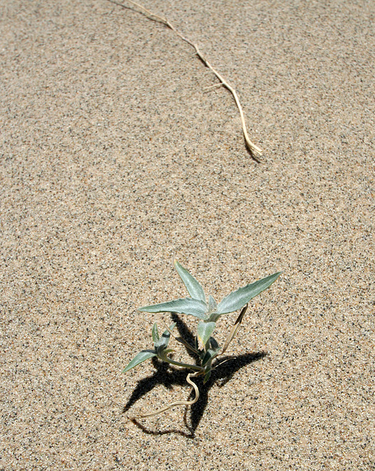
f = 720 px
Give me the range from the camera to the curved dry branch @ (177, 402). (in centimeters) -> 47.7
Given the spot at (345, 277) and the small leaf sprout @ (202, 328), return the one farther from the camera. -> spot at (345, 277)
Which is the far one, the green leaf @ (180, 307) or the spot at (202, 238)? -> spot at (202, 238)
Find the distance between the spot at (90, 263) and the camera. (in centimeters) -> 55.7
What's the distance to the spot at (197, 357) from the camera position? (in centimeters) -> 50.6
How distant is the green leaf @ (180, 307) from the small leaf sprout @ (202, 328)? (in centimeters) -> 2.2
